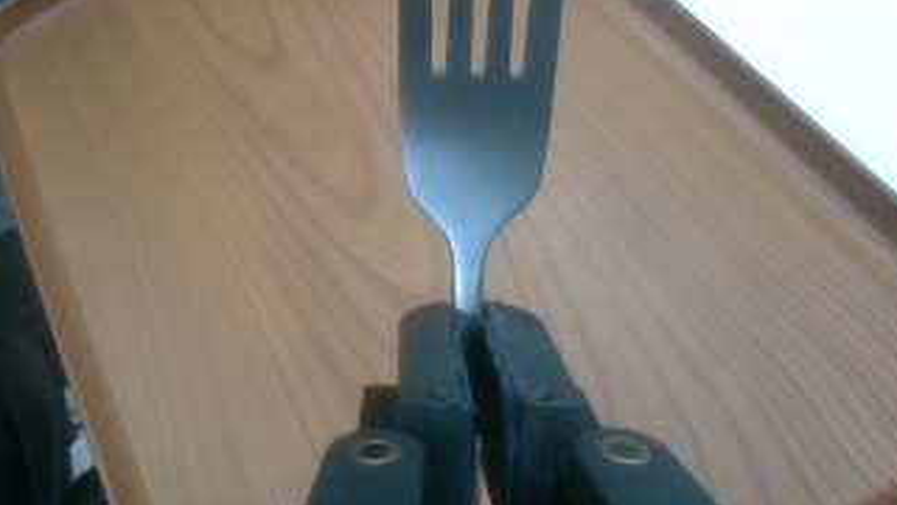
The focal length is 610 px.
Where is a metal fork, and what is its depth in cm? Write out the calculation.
Pixel: (475, 116)
Edges: (405, 143), (548, 143)
Apparent span = 548 − 405 = 143 px
Actual span ≈ 2.4 cm
Distance = focal length × actual span ÷ apparent span = 610 × 2.4 ÷ 143 = 10.2 cm
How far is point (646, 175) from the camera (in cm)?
21.9
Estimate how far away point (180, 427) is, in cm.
21.1
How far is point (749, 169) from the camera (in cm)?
21.4
